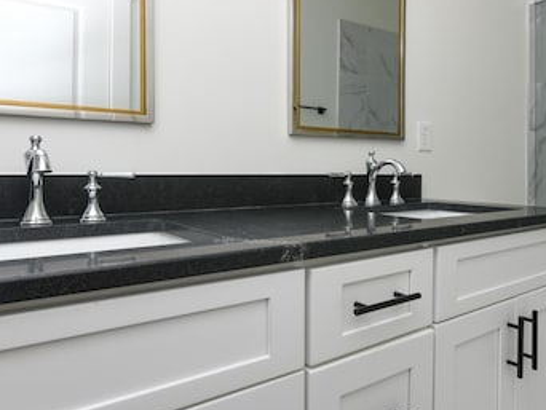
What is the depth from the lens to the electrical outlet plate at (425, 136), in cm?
181.0
